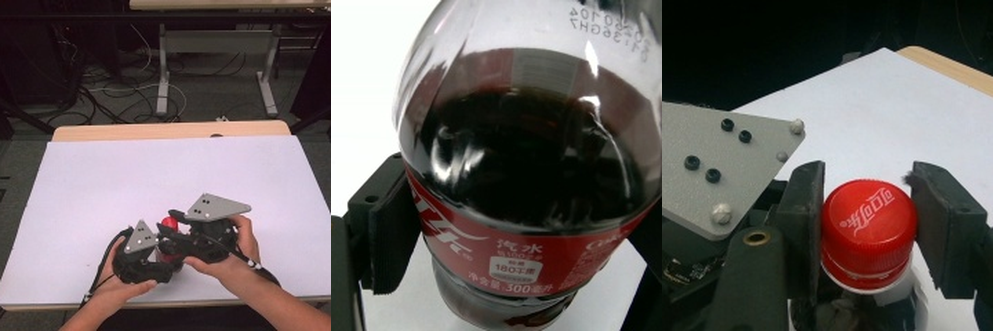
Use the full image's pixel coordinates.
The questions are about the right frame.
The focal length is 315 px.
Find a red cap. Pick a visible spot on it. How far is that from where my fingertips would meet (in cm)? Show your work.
Where the fingertips would meet: at (865, 192), depth ≈ 11.2 cm
Red cap: at (869, 230), depth ≈ 8.8 cm
Ahead = object depth - fingertip depth = 8.8 - 11.2 = -2.4 cm
Right of the fingertips ≈ -0.1 cm
Down from the fingertips ≈ 0.9 cm
Distance = √(ahead² + right² + down²) = √((-2.4)² + (-0.1)² + 0.9²) = 2.6 cm
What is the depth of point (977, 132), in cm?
43.4
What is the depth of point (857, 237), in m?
0.086
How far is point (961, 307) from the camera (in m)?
0.269
